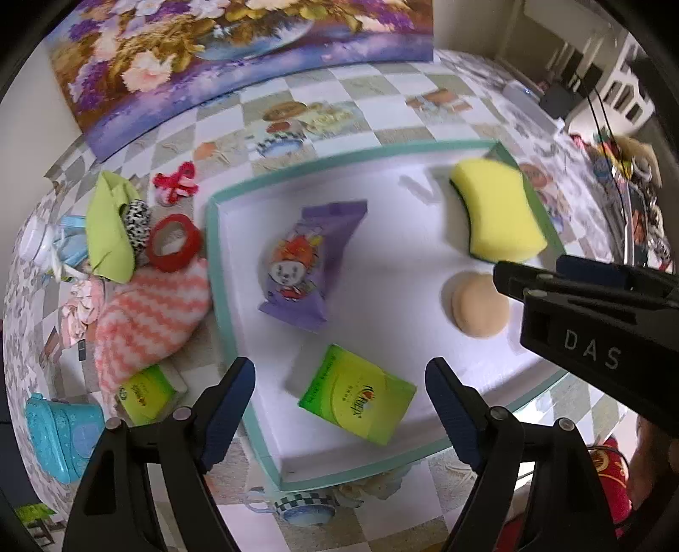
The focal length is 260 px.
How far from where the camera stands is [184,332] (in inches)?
6.74

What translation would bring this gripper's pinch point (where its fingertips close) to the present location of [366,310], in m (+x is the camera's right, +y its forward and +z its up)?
(0.021, 0.058, 0.021)

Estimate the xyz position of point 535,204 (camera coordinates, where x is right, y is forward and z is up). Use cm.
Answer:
(19.1, 18.8, 8.5)

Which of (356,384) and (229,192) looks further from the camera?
(229,192)

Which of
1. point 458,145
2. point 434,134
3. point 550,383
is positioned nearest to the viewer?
point 550,383

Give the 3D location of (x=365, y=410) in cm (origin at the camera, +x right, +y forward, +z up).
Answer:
(1.6, 14.8, -7.3)

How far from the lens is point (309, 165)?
0.19 m

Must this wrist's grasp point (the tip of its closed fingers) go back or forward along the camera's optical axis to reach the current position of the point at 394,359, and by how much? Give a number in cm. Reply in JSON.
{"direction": "forward", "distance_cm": 4.8}

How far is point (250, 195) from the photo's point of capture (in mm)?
201

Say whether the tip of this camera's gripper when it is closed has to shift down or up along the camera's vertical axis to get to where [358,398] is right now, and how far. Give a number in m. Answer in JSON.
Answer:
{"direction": "down", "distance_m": 0.031}

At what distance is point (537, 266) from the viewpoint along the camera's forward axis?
0.20 metres

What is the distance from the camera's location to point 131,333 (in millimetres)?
157

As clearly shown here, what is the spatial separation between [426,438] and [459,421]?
11.2 centimetres

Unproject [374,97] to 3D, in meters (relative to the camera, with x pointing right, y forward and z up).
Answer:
(0.045, 0.253, 0.238)

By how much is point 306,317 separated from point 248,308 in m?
0.06

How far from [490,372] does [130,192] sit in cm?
36.8

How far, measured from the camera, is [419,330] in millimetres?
184

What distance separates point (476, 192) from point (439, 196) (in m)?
0.04

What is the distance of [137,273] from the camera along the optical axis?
0.20 metres

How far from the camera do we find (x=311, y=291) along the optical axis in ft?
0.50

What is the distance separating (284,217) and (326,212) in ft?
0.14

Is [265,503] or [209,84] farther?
[209,84]

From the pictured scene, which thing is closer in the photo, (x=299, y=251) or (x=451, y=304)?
(x=299, y=251)

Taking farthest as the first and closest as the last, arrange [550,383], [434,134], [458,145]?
1. [434,134]
2. [458,145]
3. [550,383]

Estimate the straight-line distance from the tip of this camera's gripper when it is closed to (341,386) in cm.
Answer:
3.1

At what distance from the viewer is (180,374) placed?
180 millimetres

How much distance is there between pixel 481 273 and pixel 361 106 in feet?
0.75
